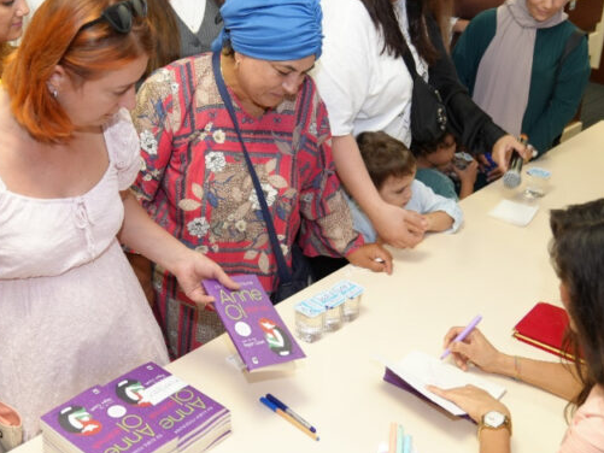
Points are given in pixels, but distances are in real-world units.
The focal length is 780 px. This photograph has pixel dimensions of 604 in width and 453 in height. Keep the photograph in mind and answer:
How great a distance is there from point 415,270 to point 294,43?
79 centimetres

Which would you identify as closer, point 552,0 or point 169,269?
point 169,269

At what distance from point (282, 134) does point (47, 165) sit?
0.63 metres

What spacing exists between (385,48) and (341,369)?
941 millimetres

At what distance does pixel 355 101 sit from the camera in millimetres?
2128

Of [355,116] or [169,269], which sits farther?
[355,116]

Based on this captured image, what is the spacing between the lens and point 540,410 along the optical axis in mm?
1658

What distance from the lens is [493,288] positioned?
82.4 inches

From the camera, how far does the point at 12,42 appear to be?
237 centimetres

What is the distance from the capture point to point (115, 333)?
1.58 m

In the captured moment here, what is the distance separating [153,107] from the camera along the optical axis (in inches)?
69.6

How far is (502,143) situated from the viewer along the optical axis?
2626 mm

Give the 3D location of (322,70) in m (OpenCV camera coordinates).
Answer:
(0.05, -0.42, 2.07)

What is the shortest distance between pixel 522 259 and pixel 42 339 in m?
1.36

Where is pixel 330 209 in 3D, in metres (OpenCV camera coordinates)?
(0.07, -0.05, 2.06)

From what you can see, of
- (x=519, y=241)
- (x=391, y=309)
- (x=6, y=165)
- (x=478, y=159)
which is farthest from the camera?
(x=478, y=159)

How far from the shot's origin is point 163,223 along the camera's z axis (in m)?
1.87

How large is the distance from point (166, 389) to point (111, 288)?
231mm

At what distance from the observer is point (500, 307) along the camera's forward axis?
2008mm

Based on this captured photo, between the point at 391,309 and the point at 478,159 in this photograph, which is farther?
the point at 478,159

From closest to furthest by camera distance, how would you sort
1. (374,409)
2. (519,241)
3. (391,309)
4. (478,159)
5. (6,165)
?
(6,165), (374,409), (391,309), (519,241), (478,159)

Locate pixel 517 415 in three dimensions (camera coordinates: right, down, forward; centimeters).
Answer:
(43, 38, 164)

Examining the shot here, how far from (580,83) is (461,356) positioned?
71.2 inches
